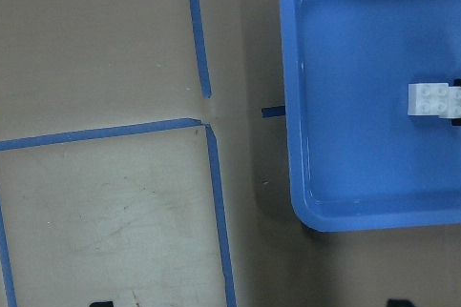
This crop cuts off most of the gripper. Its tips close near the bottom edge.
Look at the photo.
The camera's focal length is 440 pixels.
Does the end effector have to travel left to line up with the blocks at [440, 98]? Return a boolean. False
Given the gripper's current pointing direction, how far ahead of the fingertips is the blocks at [440, 98]? 289 mm from the fingertips.
vertical gripper-frame offset to the blocks at [440, 98]? Offset is 75 mm up.
